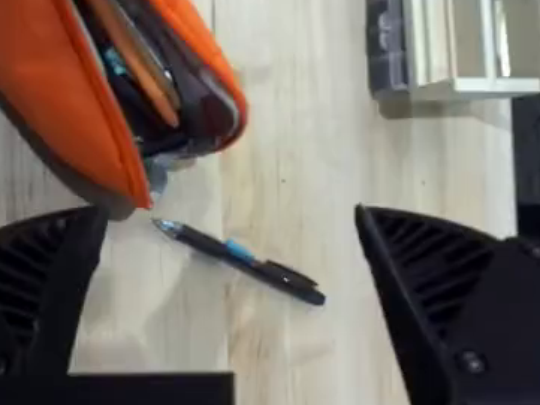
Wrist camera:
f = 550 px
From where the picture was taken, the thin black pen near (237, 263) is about 37.8 cm away.
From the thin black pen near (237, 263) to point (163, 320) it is 6.2 cm.
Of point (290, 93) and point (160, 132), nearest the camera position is point (160, 132).
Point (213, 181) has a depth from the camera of 37.0 cm.
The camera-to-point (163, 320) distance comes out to 35.3 cm.
